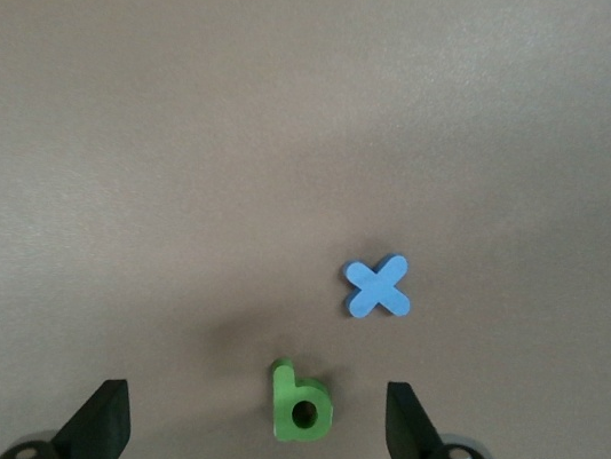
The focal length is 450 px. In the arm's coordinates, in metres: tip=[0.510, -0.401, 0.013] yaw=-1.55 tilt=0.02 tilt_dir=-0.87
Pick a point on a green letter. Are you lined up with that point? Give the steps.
Green letter: pixel (301, 400)
Spot straight below the gripper: (259, 386)
Offset right in the image ~ 0.017 m
Offset up in the image ~ -0.002 m
Image right, in the arm's axes = (cos(yaw), sin(yaw)) = (cos(-1.55), sin(-1.55)) = (0.021, -1.000)
Image up, in the arm's axes = (-sin(yaw), cos(yaw)) = (1.000, 0.021)
Move = offset right * image right + offset up * image up = 0.017 * (0.021, -1.000) + (-0.002) * (1.000, 0.021) = (-0.002, -0.017) m
Goal = tip + move = (0.510, -0.401) + (-0.002, -0.017) = (0.508, -0.418) m
Distance to move = sqrt((-0.002)**2 + (-0.017)**2) = 0.017 m
Lined up (within 0.02 m)? 0.017 < 0.02, so yes
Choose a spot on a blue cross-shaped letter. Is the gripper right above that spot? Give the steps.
Blue cross-shaped letter: pixel (379, 287)
Spot straight below the gripper: (259, 386)
Offset right in the image ~ 0.048 m
Offset up in the image ~ 0.042 m
Image right, in the arm's axes = (cos(yaw), sin(yaw)) = (cos(-1.55), sin(-1.55)) = (0.021, -1.000)
Image up, in the arm's axes = (-sin(yaw), cos(yaw)) = (1.000, 0.021)
Move = offset right * image right + offset up * image up = 0.048 * (0.021, -1.000) + 0.042 * (1.000, 0.021) = (0.043, -0.047) m
Goal = tip + move = (0.510, -0.401) + (0.043, -0.047) = (0.553, -0.448) m
Distance to move = sqrt(0.043**2 + (-0.047)**2) = 0.064 m
Lined up (within 0.02 m)? 0.064 >= 0.02, so no
